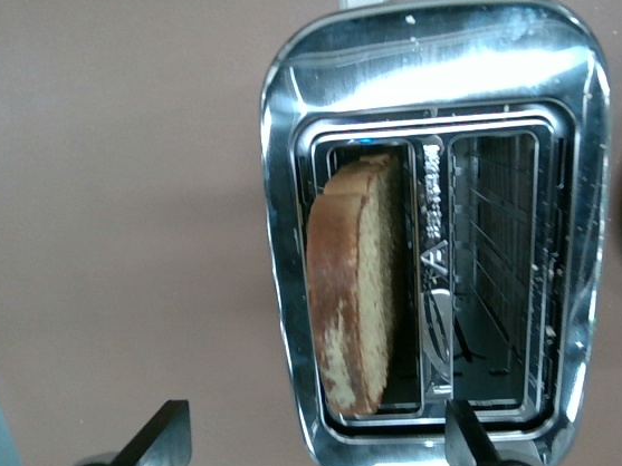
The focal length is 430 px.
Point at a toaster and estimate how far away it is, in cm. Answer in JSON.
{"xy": [480, 87], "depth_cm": 17.4}
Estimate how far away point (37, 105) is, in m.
0.37
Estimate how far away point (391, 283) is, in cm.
21.3
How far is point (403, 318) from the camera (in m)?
0.23
